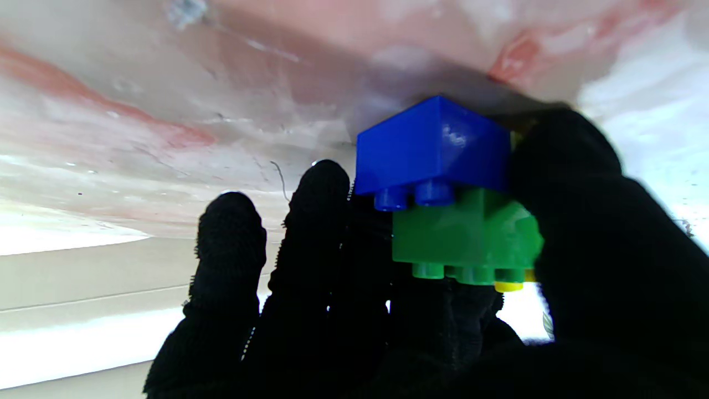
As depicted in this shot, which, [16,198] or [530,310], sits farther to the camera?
[530,310]

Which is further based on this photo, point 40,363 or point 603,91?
point 40,363

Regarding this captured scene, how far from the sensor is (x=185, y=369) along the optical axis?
0.279 ft

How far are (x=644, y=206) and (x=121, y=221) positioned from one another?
333 mm

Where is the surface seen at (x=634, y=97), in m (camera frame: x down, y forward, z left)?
(-0.025, 0.074, -0.072)

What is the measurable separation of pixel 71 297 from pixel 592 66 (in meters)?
0.472

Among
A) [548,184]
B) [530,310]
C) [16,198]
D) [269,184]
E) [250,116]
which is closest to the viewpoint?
[548,184]

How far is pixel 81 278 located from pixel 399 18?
44.5 cm

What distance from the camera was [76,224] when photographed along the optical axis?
270 millimetres

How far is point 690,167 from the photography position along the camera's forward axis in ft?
0.398

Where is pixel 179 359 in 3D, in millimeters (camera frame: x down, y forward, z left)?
(46, 87, 47)

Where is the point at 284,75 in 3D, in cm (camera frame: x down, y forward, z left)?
(-2.8, 6.8, 1.4)

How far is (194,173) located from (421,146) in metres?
0.107

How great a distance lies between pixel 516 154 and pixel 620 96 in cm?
2.8

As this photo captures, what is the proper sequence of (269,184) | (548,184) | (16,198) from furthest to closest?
(16,198), (269,184), (548,184)

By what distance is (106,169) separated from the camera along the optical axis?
0.131m

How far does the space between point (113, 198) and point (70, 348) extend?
0.265 meters

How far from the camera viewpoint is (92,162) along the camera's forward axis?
124 mm

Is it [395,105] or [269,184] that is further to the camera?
[269,184]

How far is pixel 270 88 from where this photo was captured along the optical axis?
0.239 ft

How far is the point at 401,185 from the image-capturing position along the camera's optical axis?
0.077m

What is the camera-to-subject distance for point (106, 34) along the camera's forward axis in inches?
2.23

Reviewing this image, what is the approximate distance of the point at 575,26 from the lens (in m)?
0.054
